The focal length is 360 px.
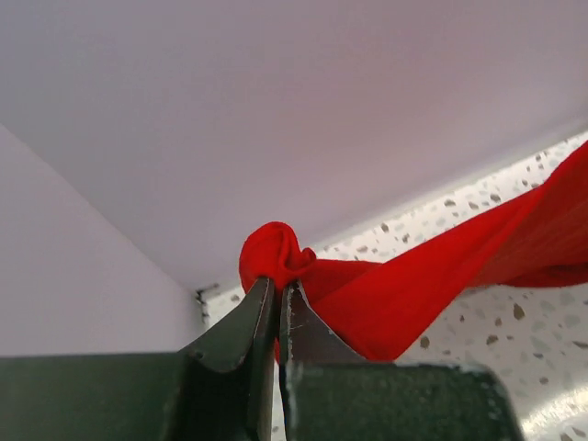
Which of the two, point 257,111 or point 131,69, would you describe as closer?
point 131,69

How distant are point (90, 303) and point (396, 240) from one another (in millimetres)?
496

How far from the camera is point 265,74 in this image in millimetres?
479

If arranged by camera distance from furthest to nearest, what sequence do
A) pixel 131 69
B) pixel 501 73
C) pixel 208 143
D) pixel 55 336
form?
pixel 501 73, pixel 208 143, pixel 131 69, pixel 55 336

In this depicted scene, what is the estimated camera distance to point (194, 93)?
46.8 cm

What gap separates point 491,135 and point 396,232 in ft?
0.845

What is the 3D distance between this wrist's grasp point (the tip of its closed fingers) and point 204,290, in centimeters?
62.6

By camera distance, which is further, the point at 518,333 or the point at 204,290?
the point at 204,290

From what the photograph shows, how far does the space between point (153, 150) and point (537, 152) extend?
2.239 feet

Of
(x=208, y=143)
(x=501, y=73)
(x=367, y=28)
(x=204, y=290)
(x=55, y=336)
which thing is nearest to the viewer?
(x=55, y=336)

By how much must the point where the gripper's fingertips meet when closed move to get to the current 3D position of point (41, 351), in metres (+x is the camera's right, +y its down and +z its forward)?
(-0.260, 0.108, 0.219)

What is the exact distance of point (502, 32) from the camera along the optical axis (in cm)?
53.4

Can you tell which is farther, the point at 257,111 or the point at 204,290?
the point at 204,290

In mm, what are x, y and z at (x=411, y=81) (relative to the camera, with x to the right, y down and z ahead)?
(171, -218, 548)

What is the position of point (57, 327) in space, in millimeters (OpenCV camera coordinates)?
(-272, 117, 397)

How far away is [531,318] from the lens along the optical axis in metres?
0.505

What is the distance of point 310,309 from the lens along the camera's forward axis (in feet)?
0.340

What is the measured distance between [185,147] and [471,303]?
48.9 centimetres

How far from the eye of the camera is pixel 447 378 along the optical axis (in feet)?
0.106

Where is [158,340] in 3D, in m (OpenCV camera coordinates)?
(-0.226, 0.187, 0.568)

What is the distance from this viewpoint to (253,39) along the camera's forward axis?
0.444 m

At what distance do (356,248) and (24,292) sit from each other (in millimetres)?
500

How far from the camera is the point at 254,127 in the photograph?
1.728 ft

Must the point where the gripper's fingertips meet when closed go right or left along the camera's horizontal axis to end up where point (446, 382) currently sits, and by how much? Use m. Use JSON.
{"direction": "right", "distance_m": 0.021}

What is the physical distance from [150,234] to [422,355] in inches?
18.67

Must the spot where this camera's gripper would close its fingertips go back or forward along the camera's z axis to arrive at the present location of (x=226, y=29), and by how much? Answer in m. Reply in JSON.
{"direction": "forward", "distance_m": 0.279}

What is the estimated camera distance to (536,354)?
476 mm
